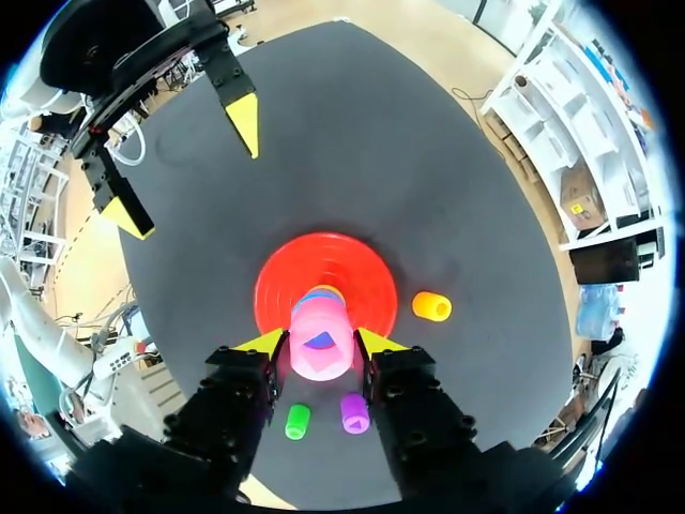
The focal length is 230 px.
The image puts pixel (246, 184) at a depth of 12 inches.
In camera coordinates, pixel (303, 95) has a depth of 12 inches.
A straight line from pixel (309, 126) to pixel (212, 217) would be 8 inches long.
